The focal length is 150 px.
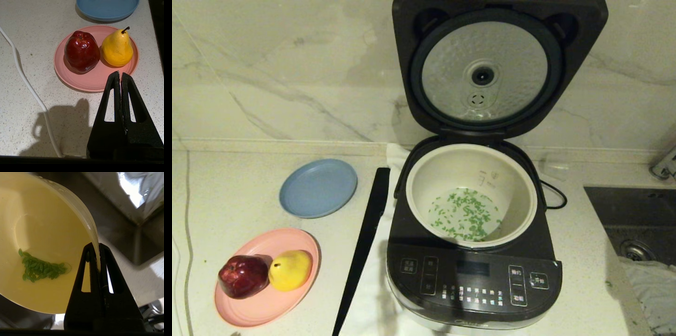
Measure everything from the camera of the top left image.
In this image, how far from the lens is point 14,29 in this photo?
46.5 centimetres

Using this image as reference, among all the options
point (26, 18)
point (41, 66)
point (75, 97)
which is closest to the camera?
point (75, 97)

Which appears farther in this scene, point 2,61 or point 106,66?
point 2,61

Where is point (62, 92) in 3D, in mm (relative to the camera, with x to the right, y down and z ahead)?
(-40, 22, 333)

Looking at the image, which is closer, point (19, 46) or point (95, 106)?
point (95, 106)

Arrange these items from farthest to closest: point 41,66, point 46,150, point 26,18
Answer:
point 26,18, point 41,66, point 46,150

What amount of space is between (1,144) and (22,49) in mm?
237

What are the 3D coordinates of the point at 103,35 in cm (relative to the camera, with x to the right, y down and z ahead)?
(5.7, -12.5, 39.2)

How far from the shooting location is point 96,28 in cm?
39.5

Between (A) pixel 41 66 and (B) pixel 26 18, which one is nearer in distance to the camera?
(A) pixel 41 66

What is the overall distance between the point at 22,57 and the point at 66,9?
207 millimetres

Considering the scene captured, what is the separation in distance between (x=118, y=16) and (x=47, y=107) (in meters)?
0.299

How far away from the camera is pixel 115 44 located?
30.5cm

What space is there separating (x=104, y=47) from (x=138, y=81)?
0.105m

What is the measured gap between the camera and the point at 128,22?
1.343 ft

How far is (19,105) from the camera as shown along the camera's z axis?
1.097 feet

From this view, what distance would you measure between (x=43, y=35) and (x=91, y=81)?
0.673ft

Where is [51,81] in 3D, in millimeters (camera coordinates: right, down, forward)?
(-66, -1, 351)

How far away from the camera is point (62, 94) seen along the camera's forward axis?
1.081ft

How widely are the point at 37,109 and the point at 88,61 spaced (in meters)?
0.145

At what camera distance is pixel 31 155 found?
10.89 inches

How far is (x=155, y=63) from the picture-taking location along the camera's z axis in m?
0.324

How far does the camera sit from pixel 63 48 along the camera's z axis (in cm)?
37.2
